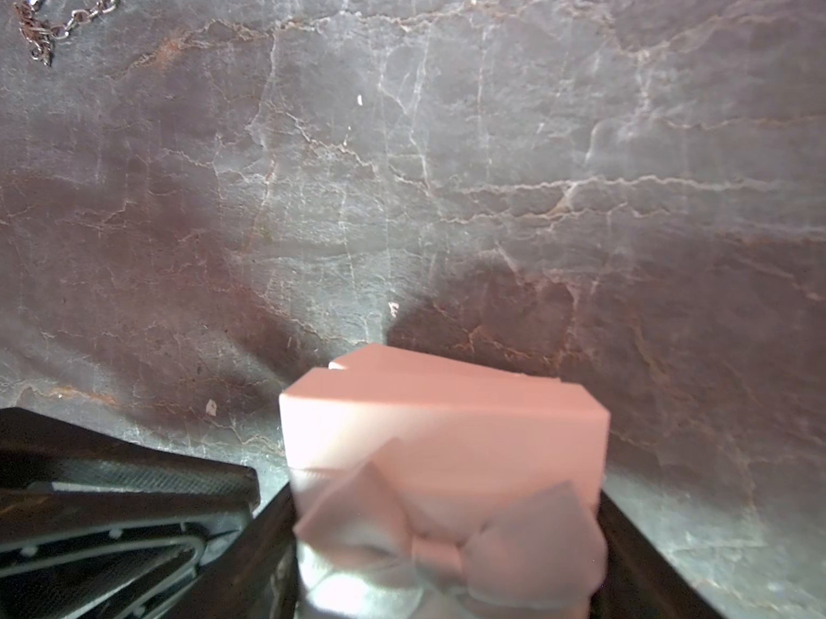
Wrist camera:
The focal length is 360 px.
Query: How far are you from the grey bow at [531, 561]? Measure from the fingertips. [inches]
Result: 1.3
